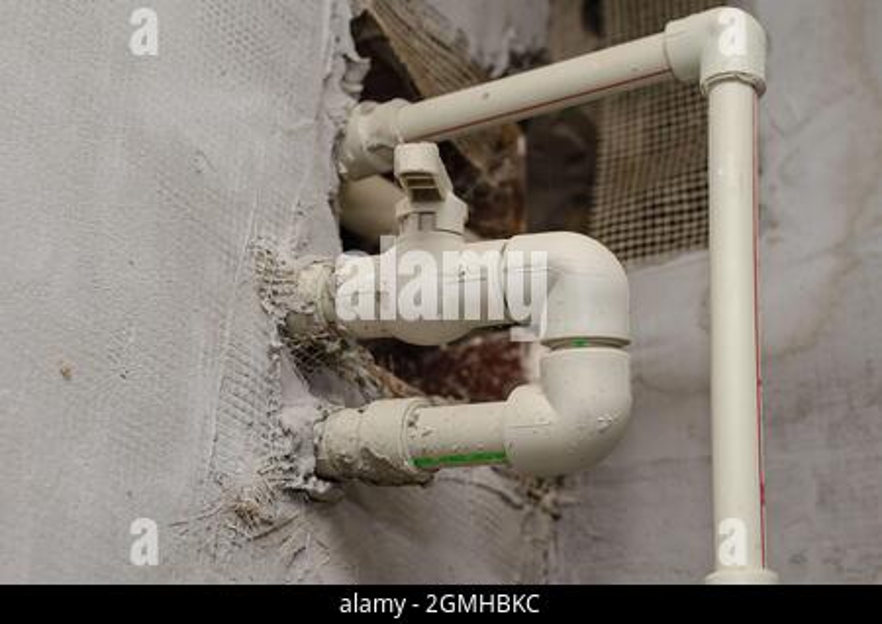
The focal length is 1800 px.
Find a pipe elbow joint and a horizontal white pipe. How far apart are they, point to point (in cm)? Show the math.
Pipe elbow joint: at (569, 413), depth ≈ 72.1 cm
Horizontal white pipe: at (555, 314), depth ≈ 72.6 cm
Difference in the image plane ≈ 4.0 cm
Depth difference = 72.6 − 72.1 = 0.5 cm
Straight-line distance = √(difference in the image plane² + depth difference²) = √(4.0² + 0.5²) = 4.0 cm
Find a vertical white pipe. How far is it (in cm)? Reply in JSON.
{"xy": [734, 330], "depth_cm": 69.1}
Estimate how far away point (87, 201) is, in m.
0.681
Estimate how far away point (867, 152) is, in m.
0.880
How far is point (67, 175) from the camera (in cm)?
67.6
